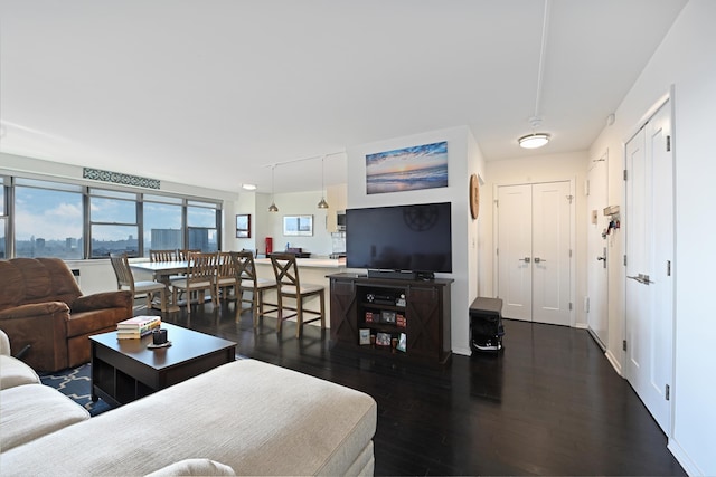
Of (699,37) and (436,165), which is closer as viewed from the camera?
(699,37)

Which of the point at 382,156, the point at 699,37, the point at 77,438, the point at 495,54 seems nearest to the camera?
the point at 77,438

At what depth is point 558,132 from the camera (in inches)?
136

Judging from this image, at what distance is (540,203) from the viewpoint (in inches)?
172

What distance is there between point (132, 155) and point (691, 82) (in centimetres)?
591

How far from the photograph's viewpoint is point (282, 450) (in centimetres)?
99

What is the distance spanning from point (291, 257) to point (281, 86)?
1.98m

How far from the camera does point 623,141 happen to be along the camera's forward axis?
2.66 metres

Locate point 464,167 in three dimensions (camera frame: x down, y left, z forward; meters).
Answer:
(-0.77, -1.15, 3.25)

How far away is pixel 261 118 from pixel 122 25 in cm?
144

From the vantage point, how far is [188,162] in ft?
16.1

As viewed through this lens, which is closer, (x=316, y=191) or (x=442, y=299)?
(x=442, y=299)

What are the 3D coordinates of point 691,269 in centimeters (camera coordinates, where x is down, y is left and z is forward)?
(16, -175, 159)

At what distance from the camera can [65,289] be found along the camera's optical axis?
3166mm

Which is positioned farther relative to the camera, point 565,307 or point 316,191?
point 316,191

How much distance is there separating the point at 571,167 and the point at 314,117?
3578mm

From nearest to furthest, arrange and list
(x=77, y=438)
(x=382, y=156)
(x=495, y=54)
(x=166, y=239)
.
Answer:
(x=77, y=438), (x=495, y=54), (x=382, y=156), (x=166, y=239)

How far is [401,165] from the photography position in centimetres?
364

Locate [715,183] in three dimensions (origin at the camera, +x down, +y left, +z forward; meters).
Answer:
(-0.26, -1.66, 1.41)

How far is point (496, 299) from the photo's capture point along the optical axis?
376 cm

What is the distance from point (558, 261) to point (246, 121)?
4.44 m

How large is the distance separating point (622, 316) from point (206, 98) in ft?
13.7

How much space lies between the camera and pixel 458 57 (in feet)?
6.79
